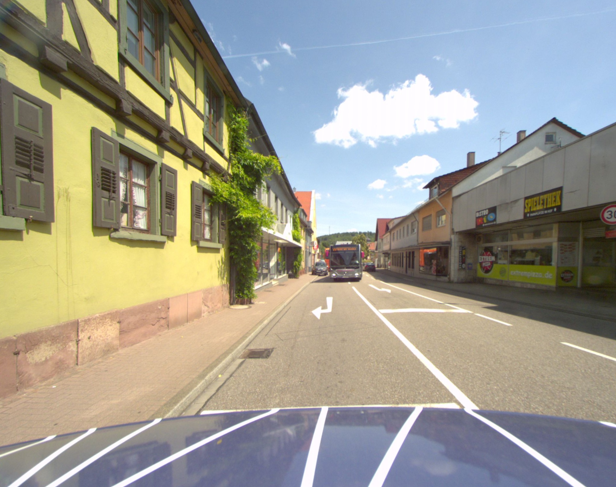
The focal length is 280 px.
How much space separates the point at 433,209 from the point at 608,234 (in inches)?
534

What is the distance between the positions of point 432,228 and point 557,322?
17.7m

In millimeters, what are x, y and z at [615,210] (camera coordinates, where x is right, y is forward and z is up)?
(9095, 7730, 974)

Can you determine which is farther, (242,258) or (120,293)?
(242,258)

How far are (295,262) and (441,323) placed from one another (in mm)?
20001

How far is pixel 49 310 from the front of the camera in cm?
352

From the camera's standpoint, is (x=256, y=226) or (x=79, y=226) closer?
(x=79, y=226)

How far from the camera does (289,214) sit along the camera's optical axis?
80.1 ft

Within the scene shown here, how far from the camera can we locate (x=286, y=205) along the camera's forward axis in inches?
864

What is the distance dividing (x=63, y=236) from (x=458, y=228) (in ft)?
66.5

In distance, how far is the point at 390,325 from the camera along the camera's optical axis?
687 cm

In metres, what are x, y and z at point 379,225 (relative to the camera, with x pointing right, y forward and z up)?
(16.88, 64.40, 4.10)

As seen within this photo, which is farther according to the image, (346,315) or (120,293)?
(346,315)

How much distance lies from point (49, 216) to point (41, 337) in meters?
1.44

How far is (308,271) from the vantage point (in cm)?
3918

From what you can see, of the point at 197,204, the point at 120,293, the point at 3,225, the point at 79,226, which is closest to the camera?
the point at 3,225

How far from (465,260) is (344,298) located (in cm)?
1132

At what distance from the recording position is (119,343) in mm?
4548

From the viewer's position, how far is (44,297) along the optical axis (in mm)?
3484

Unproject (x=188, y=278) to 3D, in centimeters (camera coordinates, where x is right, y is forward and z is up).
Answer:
(-278, 671, -83)

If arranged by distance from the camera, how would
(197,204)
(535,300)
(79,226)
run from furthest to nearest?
(535,300) → (197,204) → (79,226)

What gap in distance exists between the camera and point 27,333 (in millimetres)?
3267

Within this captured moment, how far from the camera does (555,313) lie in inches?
320
